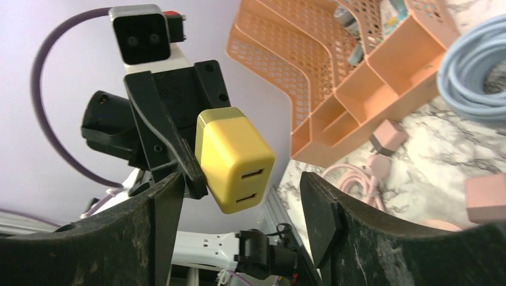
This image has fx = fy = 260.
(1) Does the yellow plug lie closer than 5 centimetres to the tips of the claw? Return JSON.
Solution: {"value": true}
